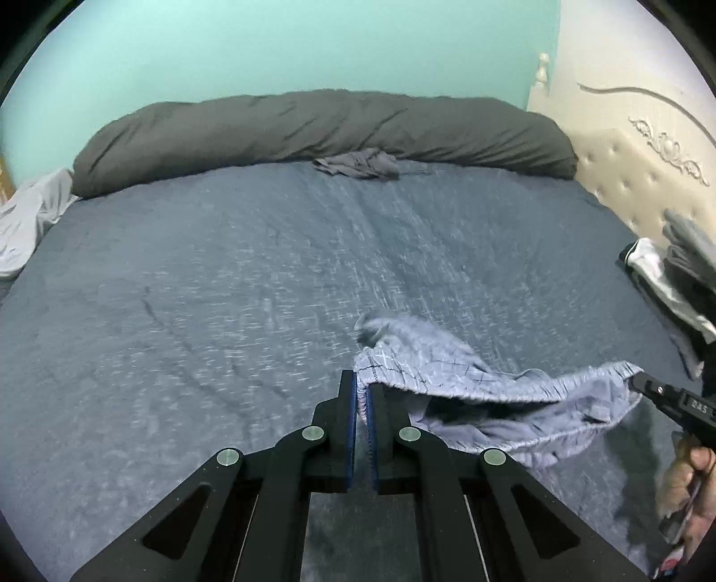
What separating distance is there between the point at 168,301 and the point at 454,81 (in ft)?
3.835

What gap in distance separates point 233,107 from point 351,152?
372mm

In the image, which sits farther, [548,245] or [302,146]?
[302,146]

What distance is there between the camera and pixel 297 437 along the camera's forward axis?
0.236ft

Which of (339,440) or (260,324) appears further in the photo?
(260,324)

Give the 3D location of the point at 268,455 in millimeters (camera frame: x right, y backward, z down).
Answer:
(-26, -68, 43)

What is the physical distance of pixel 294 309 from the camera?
12.65 inches

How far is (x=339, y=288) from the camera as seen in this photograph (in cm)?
35.1

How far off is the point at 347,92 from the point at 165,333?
824 mm

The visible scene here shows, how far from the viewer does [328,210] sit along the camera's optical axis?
481 mm

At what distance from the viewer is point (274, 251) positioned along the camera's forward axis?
0.389 metres

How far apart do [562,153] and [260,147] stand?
3.321 feet

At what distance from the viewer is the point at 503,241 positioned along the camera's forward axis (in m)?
0.472

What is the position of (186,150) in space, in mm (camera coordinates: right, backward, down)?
(-444, -526, -400)

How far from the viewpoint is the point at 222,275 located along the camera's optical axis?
0.348 metres

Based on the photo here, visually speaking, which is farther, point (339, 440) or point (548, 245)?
point (548, 245)

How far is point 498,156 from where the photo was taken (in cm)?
69.9
